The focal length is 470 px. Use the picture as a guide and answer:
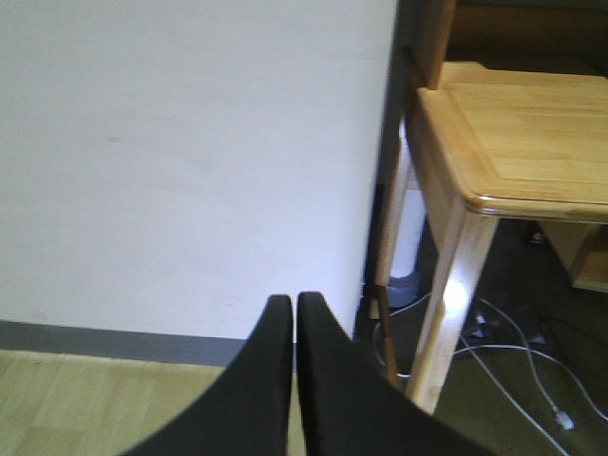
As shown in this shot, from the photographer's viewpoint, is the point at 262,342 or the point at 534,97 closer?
the point at 262,342

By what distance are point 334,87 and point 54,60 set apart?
447mm

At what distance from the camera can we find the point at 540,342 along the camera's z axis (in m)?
1.308

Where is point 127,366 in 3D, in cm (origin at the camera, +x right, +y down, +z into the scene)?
(-41.9, 40.0, 119.1)

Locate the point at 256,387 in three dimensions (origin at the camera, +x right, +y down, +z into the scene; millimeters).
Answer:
(-6, 29, 76)

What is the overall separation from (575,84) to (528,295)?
2.808 ft

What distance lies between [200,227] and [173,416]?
475 millimetres

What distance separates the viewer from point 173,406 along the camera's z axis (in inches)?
43.68

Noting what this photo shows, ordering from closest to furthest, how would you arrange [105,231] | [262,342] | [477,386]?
[262,342]
[105,231]
[477,386]

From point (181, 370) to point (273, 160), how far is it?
0.654 metres

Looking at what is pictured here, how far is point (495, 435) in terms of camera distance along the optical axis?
108.4cm

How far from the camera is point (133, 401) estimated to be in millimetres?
1115

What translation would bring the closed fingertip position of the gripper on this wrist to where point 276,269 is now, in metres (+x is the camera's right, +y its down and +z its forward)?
(-0.037, 0.101, 0.874)

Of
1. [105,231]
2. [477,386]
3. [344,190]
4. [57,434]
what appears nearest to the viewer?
[344,190]

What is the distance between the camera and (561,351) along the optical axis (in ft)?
4.208

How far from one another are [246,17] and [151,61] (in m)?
0.168

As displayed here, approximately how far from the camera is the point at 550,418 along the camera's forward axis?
112.1cm

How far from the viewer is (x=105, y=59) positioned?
0.745 meters

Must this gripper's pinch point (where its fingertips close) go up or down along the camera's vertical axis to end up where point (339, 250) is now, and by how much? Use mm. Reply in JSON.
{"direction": "down", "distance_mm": 57}

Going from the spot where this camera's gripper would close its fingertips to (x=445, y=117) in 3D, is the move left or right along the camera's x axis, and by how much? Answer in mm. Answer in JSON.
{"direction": "right", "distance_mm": 213}

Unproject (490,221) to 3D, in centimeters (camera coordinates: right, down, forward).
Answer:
(22.4, 1.6, 53.9)

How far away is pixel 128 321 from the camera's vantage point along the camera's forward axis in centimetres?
112.8

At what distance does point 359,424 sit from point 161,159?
0.829 m

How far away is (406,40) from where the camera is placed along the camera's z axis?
866 mm

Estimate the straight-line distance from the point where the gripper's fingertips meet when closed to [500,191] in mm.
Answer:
454

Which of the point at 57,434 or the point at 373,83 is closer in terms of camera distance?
the point at 373,83

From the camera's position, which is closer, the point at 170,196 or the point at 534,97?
the point at 534,97
